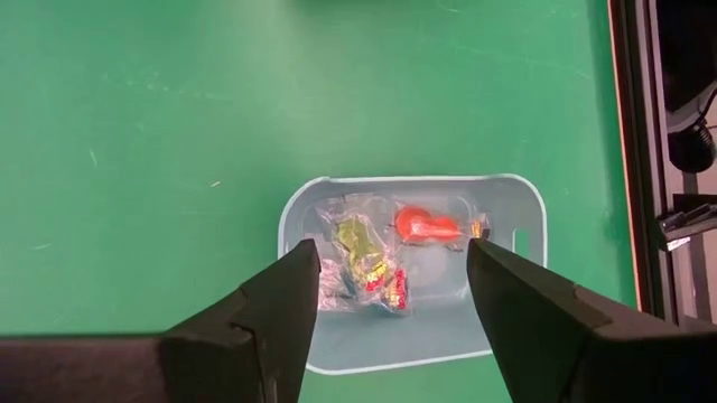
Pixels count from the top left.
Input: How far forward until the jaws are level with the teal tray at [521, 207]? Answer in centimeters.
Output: 11.1
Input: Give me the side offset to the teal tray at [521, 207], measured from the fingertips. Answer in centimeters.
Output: 9.1 right
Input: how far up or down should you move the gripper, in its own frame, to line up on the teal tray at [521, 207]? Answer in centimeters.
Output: 2.6 down
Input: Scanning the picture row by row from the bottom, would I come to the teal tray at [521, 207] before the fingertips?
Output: no
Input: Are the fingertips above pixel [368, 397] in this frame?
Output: yes
